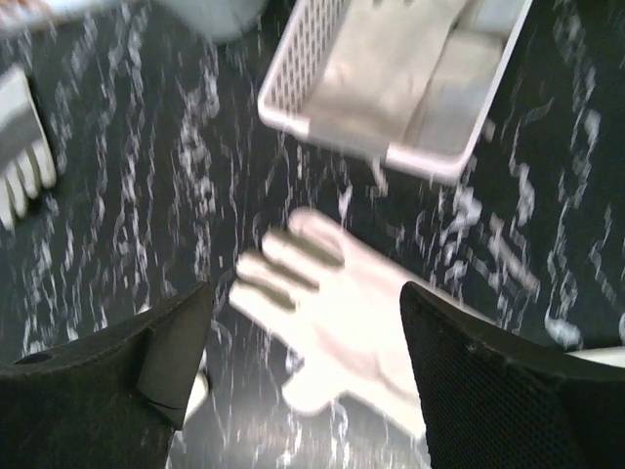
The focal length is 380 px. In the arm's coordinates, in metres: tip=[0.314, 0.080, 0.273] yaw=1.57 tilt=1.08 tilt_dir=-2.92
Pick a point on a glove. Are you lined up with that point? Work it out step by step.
Glove: at (322, 292)
Spot straight below the gripper: (406, 300)
Gap right in the image: about -0.085 m
Gap up in the image: about 0.009 m
Image right, in the arm's axes = (cos(yaw), sin(yaw)) = (cos(1.57), sin(1.57)) = (0.001, 1.000)
Image up, in the arm's axes = (-sin(yaw), cos(yaw)) = (-1.000, 0.001)
Move = gap right * image right + gap up * image up = -0.085 * (0.001, 1.000) + 0.009 * (-1.000, 0.001) = (-0.009, -0.085) m
New position = tip + move = (0.314, 0.080) + (-0.009, -0.085) = (0.305, -0.005) m
Distance to move = sqrt((-0.009)^2 + (-0.085)^2) = 0.085 m
Lined up (within 0.02 m)? 0.085 >= 0.02, so no
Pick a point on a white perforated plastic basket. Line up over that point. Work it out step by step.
White perforated plastic basket: at (309, 34)
Spot straight below the gripper: (406, 300)
Gap right in the image: about -0.080 m
Gap up in the image: about 0.275 m
Image right, in the arm's axes = (cos(yaw), sin(yaw)) = (cos(1.57), sin(1.57)) = (0.001, 1.000)
Image up, in the arm's axes = (-sin(yaw), cos(yaw)) = (-1.000, 0.001)
Move = gap right * image right + gap up * image up = -0.080 * (0.001, 1.000) + 0.275 * (-1.000, 0.001) = (-0.275, -0.080) m
New position = tip + move = (0.314, 0.080) + (-0.275, -0.080) = (0.039, 0.000) m
Distance to move = sqrt((-0.275)^2 + (-0.080)^2) = 0.286 m
Lined up before the move (within 0.02 m)? 0.286 >= 0.02, so no
